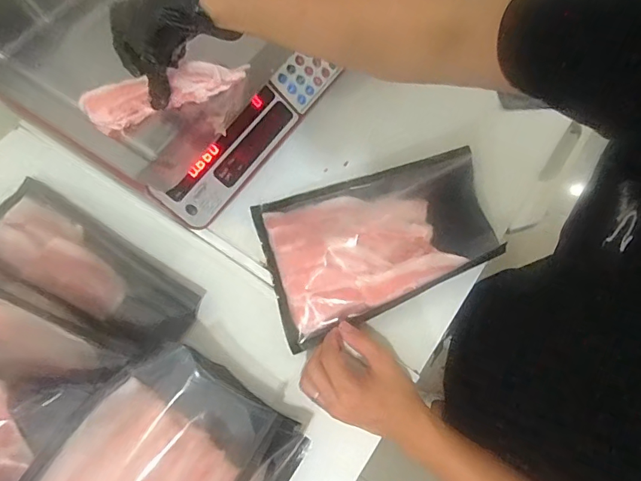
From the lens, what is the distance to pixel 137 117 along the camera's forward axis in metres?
0.550

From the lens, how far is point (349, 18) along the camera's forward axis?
413 mm

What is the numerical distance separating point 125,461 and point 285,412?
0.533 feet

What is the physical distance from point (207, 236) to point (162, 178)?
9.5cm

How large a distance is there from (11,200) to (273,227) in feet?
1.102

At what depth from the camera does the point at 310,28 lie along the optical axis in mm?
431

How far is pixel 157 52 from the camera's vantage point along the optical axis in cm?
48.6

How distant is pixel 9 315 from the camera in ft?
1.684

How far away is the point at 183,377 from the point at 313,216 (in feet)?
0.802

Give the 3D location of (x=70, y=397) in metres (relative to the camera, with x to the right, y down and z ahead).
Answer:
(-0.236, 0.150, 0.472)

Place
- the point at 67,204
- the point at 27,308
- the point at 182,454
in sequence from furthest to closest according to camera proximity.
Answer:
the point at 67,204 > the point at 27,308 > the point at 182,454

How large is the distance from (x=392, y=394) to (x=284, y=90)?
41.4cm

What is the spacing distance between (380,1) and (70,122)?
380 millimetres

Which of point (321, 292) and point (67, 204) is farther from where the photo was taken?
point (67, 204)

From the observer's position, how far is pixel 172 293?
0.558m

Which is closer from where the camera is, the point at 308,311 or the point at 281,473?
the point at 281,473

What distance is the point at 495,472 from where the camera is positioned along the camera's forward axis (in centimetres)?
44.1

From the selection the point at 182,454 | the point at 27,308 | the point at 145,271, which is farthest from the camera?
the point at 145,271

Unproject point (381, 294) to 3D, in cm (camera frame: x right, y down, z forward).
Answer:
(7.6, 6.6, 55.6)

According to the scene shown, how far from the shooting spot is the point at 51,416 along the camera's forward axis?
46.9 cm

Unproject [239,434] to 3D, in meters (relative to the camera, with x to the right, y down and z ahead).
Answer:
(-0.077, 0.188, 0.457)

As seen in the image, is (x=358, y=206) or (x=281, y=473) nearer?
(x=281, y=473)

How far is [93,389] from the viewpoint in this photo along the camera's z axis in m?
0.479
